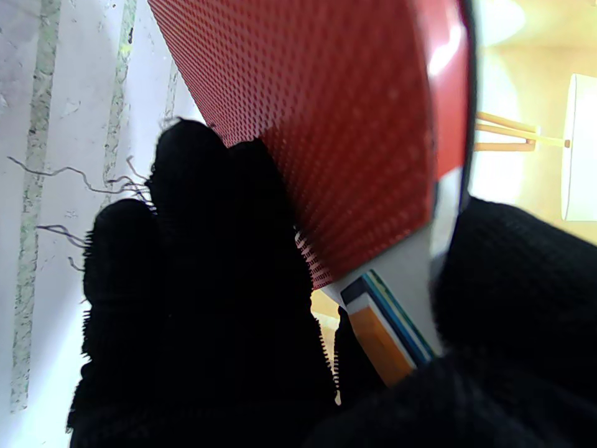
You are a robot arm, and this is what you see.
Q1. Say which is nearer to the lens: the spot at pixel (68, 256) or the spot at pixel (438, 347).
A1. spot at pixel (438, 347)

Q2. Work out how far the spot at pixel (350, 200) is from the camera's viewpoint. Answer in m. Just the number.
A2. 0.077

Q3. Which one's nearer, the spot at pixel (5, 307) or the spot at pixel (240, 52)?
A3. spot at pixel (240, 52)

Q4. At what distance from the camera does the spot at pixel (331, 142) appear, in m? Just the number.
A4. 0.074

